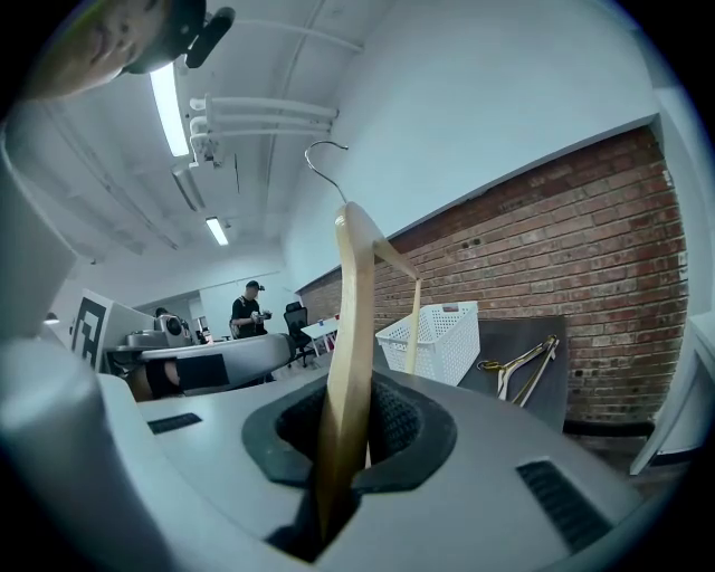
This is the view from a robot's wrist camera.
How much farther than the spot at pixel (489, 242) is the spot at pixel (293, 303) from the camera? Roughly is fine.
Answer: about 260cm
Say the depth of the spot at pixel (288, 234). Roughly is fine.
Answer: about 350cm
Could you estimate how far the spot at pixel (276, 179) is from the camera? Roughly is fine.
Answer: about 237cm
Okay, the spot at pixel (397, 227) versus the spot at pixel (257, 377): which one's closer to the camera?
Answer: the spot at pixel (257, 377)
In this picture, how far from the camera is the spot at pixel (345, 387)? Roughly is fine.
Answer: about 8cm
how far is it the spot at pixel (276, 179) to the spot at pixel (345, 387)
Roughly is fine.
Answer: about 313cm
